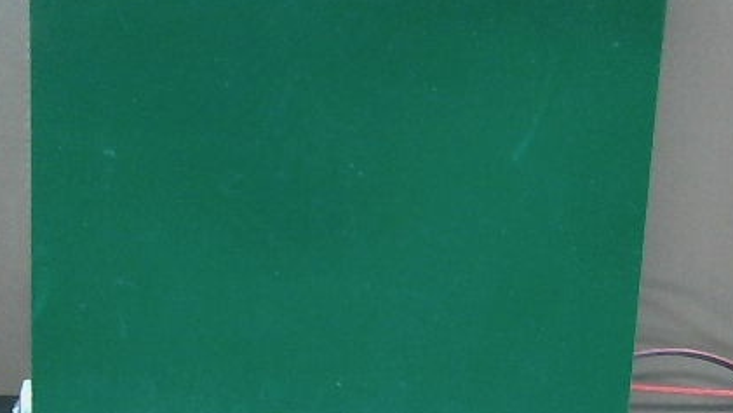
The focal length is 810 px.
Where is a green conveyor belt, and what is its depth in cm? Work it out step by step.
Pixel: (343, 101)
Edges: (33, 285), (636, 285)
Apparent size = 636 - 33 = 603 px
Physical size ~ 14.6 cm
Depth = focal length * physical size / apparent size = 810 * 14.6 / 603 = 19.6 cm
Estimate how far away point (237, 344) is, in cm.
19.9
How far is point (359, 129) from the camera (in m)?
0.19
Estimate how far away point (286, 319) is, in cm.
19.8
